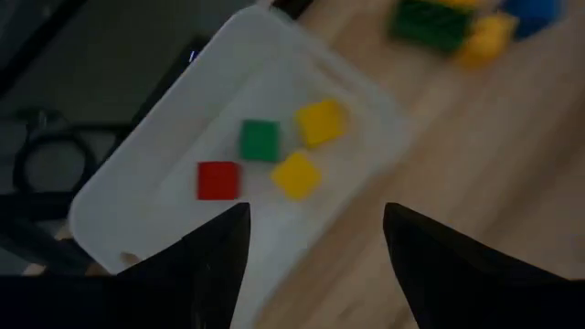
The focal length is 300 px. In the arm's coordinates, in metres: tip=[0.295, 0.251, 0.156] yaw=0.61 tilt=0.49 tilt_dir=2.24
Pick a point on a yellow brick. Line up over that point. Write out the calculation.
Yellow brick: pixel (295, 175)
Where the gripper would land: (313, 214)
Gap right in the image ~ -0.014 m
Gap up in the image ~ 0.031 m
Image right, in the arm's axes = (cos(yaw), sin(yaw)) = (cos(0.61), sin(0.61)) = (0.820, 0.573)
Image up, in the arm's axes = (-sin(yaw), cos(yaw)) = (-0.573, 0.820)
Move = gap right * image right + gap up * image up = -0.014 * (0.820, 0.573) + 0.031 * (-0.573, 0.820) = (-0.029, 0.017) m
Goal = tip + move = (0.295, 0.251) + (-0.029, 0.017) = (0.266, 0.268) m
Distance to move = sqrt((-0.029)**2 + 0.017**2) = 0.034 m
Lined up already (within 0.02 m)? 0.034 >= 0.02, so no
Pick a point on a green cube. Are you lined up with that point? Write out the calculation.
Green cube: pixel (259, 133)
Where the gripper would land: (313, 214)
Gap right in the image ~ -0.042 m
Gap up in the image ~ 0.062 m
Image right, in the arm's axes = (cos(yaw), sin(yaw)) = (cos(0.61), sin(0.61)) = (0.820, 0.573)
Image up, in the arm's axes = (-sin(yaw), cos(yaw)) = (-0.573, 0.820)
Move = gap right * image right + gap up * image up = -0.042 * (0.820, 0.573) + 0.062 * (-0.573, 0.820) = (-0.070, 0.027) m
Goal = tip + move = (0.295, 0.251) + (-0.070, 0.027) = (0.225, 0.278) m
Distance to move = sqrt((-0.070)**2 + 0.027**2) = 0.075 m
Lined up (within 0.02 m)? 0.075 >= 0.02, so no
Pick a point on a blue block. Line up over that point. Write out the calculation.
Blue block: pixel (537, 17)
Where the gripper would land: (313, 214)
Gap right in the image ~ 0.184 m
Gap up in the image ~ 0.157 m
Image right, in the arm's axes = (cos(yaw), sin(yaw)) = (cos(0.61), sin(0.61)) = (0.820, 0.573)
Image up, in the arm's axes = (-sin(yaw), cos(yaw)) = (-0.573, 0.820)
Move = gap right * image right + gap up * image up = 0.184 * (0.820, 0.573) + 0.157 * (-0.573, 0.820) = (0.061, 0.234) m
Goal = tip + move = (0.295, 0.251) + (0.061, 0.234) = (0.356, 0.485) m
Distance to move = sqrt(0.061**2 + 0.234**2) = 0.242 m
Lined up already (within 0.02 m)? 0.242 >= 0.02, so no
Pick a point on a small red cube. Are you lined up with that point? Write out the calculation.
Small red cube: pixel (218, 173)
Where the gripper would land: (313, 214)
Gap right in the image ~ -0.076 m
Gap up in the image ~ 0.032 m
Image right, in the arm's axes = (cos(yaw), sin(yaw)) = (cos(0.61), sin(0.61)) = (0.820, 0.573)
Image up, in the arm's axes = (-sin(yaw), cos(yaw)) = (-0.573, 0.820)
Move = gap right * image right + gap up * image up = -0.076 * (0.820, 0.573) + 0.032 * (-0.573, 0.820) = (-0.081, -0.017) m
Goal = tip + move = (0.295, 0.251) + (-0.081, -0.017) = (0.214, 0.234) m
Distance to move = sqrt((-0.081)**2 + (-0.017)**2) = 0.083 m
Lined up (within 0.02 m)? 0.083 >= 0.02, so no
